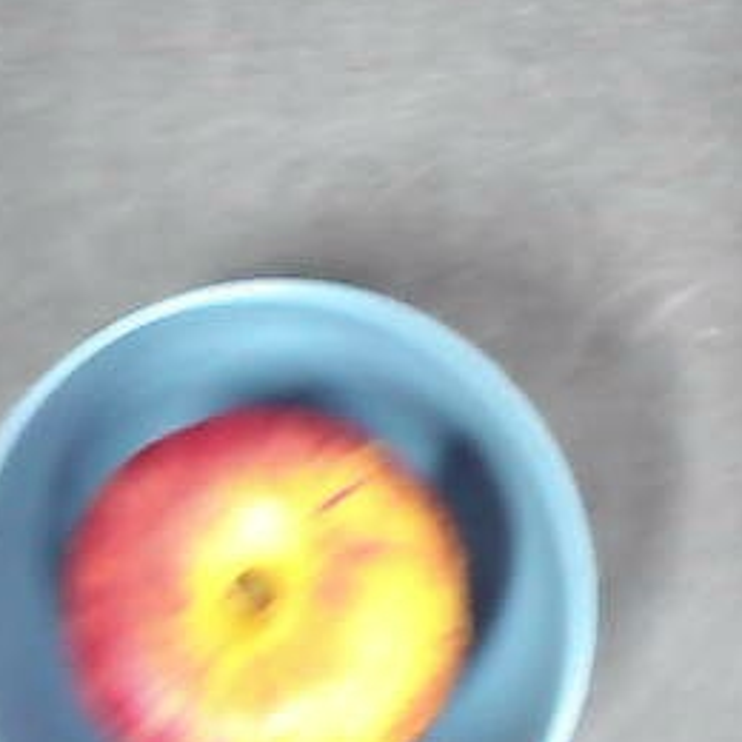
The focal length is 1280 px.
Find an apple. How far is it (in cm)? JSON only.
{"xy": [266, 575], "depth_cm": 22.7}
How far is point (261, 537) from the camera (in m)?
0.226
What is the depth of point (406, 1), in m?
0.291
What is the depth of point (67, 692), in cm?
26.2
